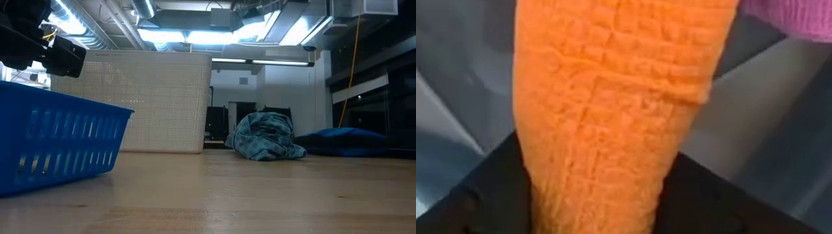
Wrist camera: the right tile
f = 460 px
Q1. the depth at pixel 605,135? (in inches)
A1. Depth: 2.8 inches.

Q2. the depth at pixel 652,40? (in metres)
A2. Roughly 0.067 metres.

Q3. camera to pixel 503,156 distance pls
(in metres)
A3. 0.084 metres.

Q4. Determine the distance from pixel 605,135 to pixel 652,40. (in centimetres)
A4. I'd say 1.6 centimetres.

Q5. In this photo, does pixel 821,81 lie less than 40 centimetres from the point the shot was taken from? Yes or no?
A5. Yes

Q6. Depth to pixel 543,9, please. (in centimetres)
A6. Somewhere near 6.6 centimetres.

